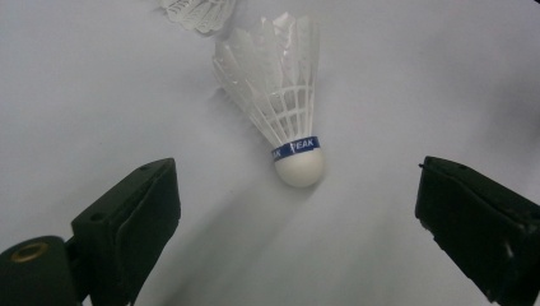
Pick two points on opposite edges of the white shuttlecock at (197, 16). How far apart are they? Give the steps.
True size ≈ 4.3 cm
Opposite edges: (168, 16), (229, 16)
Size in pixels = 229 - 168 = 61 px
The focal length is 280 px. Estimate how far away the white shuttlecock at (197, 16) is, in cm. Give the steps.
Depth = focal length · true size / size in pixels = 280 · 4.3 / 61 = 19.7 cm
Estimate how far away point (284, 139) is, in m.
0.14
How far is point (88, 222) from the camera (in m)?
0.06
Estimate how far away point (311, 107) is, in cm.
14.6
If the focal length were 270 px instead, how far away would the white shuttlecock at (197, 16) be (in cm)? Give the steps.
Depth = focal length · true size / size in pixels = 270 · 4.3 / 61 = 19.0 cm
